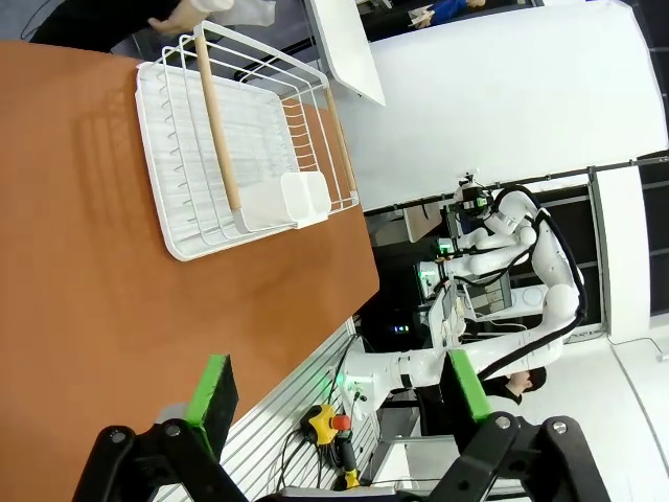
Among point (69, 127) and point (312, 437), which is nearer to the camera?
point (69, 127)

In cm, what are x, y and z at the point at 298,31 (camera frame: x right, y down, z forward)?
(-21.5, -138.4, 205.0)

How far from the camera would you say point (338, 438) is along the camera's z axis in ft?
3.074

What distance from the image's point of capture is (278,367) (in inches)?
26.65

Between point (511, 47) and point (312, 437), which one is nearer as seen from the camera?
point (312, 437)

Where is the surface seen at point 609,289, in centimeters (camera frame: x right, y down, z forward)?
(307.1, 35.7, 342.6)

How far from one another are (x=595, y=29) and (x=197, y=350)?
1957mm

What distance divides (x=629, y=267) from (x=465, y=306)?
2191 millimetres

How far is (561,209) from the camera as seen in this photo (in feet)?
13.206

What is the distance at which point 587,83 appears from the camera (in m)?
1.301

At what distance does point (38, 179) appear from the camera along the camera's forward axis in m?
0.329

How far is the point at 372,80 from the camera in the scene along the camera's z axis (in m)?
1.451

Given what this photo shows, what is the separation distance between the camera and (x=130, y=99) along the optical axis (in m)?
0.461

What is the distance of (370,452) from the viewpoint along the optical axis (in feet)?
3.856

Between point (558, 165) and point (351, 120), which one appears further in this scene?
point (351, 120)

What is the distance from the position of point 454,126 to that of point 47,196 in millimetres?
1594

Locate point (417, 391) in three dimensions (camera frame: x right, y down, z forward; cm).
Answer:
(58.7, 93.9, 249.7)

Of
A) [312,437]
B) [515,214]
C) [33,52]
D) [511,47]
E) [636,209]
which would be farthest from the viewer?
[636,209]

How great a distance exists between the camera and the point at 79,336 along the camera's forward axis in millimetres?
353

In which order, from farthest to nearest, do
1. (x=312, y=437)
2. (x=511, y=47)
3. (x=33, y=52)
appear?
(x=511, y=47)
(x=312, y=437)
(x=33, y=52)

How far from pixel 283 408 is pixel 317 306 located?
24.4 centimetres

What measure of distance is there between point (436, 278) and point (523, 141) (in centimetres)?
93.3

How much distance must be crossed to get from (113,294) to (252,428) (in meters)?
0.432
